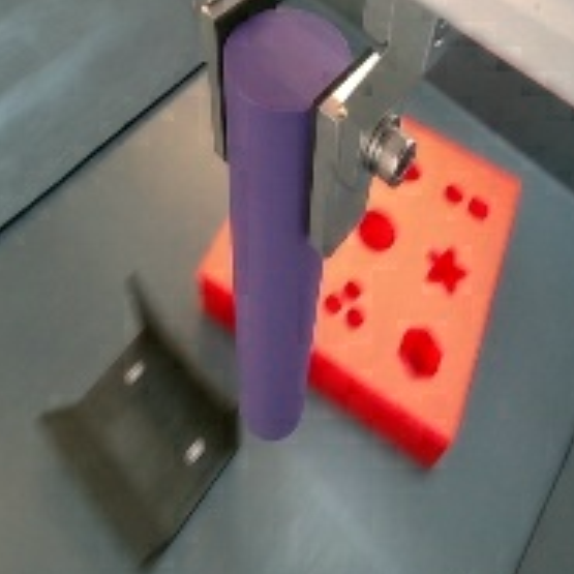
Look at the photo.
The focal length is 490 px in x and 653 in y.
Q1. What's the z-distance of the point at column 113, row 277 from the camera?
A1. 46.2 centimetres from the camera.

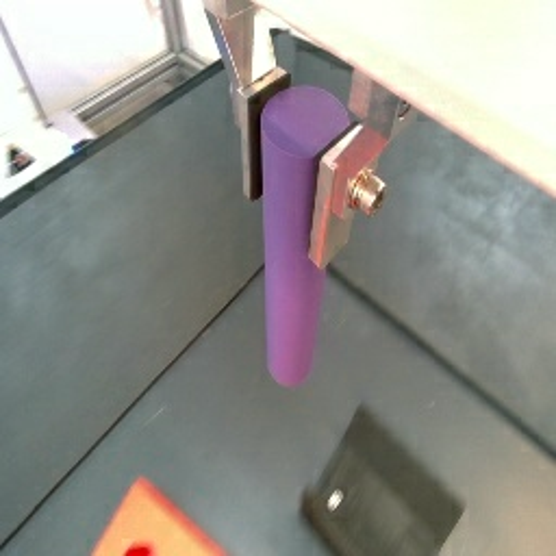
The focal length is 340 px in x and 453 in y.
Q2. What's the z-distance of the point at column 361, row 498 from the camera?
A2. 35.6 centimetres from the camera.

